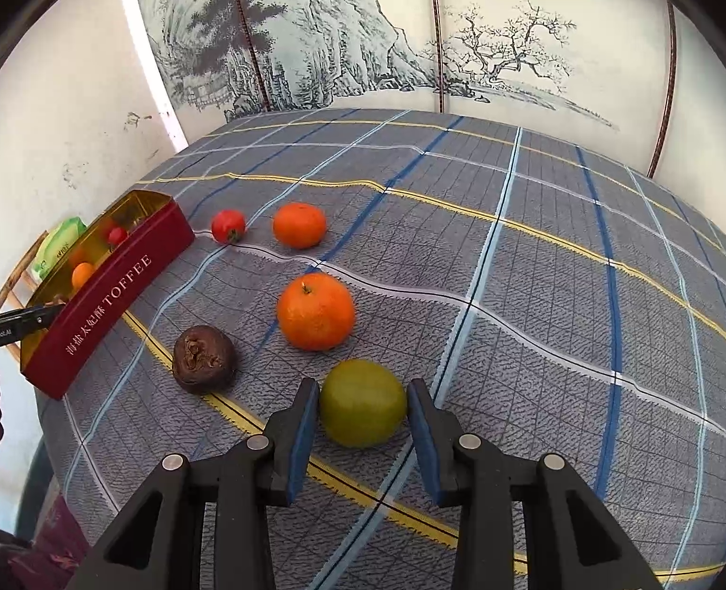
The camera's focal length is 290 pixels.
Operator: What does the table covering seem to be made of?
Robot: Woven fabric
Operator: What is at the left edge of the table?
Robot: It is an open dark red box with some fruit inside.
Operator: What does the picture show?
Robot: A black gripper is around a round green fruit on a grey checked tablecloth, with other fruit and a dark red box nearby.
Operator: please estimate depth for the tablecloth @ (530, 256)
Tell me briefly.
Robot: Estimated at 186 mm.
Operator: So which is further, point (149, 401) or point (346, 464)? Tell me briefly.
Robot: Point (149, 401), by depth.
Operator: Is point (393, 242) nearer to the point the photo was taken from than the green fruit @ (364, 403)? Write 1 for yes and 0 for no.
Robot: 0
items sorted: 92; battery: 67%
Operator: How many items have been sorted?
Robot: 92 items
